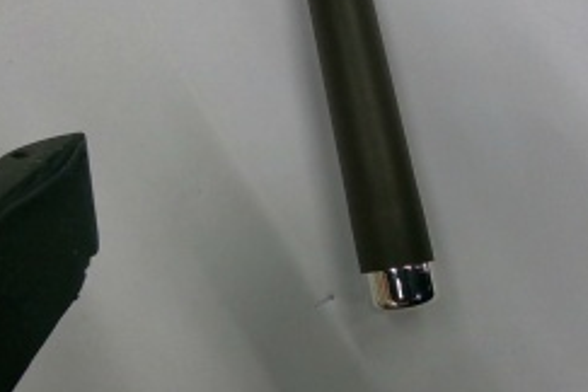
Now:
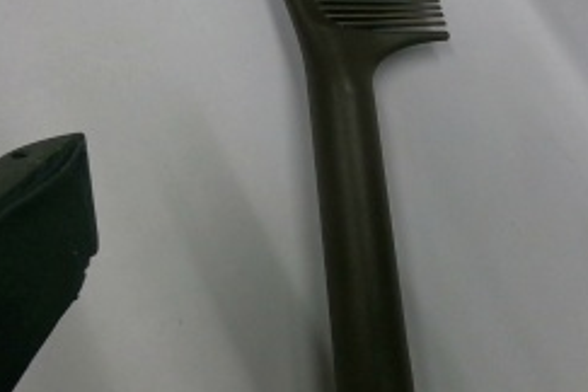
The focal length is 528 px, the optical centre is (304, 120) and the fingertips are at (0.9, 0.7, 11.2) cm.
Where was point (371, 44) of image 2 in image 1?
out of view
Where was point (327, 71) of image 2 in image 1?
out of view
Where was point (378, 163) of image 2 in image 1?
[378, 45]
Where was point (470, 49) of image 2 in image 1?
out of view
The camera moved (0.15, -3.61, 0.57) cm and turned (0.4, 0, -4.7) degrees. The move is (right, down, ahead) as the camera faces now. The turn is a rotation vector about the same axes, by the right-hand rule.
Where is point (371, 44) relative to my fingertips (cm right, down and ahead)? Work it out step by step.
Match in image 1: out of view, so can't triangulate
Estimated depth ≈ 15.3 cm
Right of the camera = (x − centre x) × depth / focal length = (371 − 304) × 15.3 / 528 = 1.9 cm
Down from the camera = (y − centre y) × depth / focal length = (44 − 120) × 15.3 / 528 = -2.2 cm
Offset = (right, down, depth) − fingertips = (1.9, -2.2, 15.3) − (0.9, 0.7, 11.2) = (1.0, -2.9, 4.1) cm
Between the fingers? no
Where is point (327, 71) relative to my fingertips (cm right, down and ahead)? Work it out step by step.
Match in image 1: out of view, so can't triangulate
Estimated depth ≈ 14.8 cm
Right of the camera = (x − centre x) × depth / focal length = (327 − 304) × 14.8 / 528 = 0.6 cm
Down from the camera = (y − centre y) × depth / focal length = (71 − 120) × 14.8 / 528 = -1.4 cm
Offset = (right, down, depth) − fingertips = (0.6, -1.4, 14.8) − (0.9, 0.7, 11.2) = (-0.3, -2.1, 3.6) cm
Between the fingers? no
